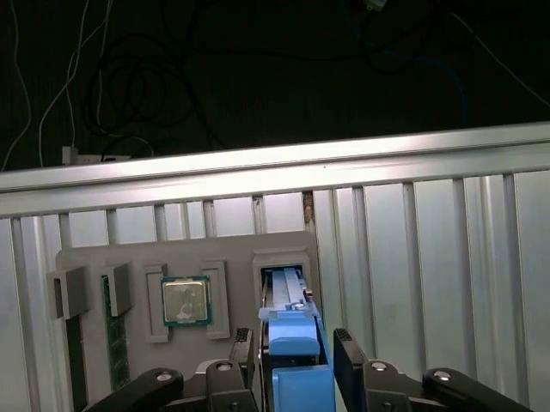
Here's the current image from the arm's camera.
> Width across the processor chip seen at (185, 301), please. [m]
0.036
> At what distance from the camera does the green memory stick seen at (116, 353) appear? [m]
0.251
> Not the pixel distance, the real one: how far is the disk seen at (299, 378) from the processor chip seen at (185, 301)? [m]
0.159
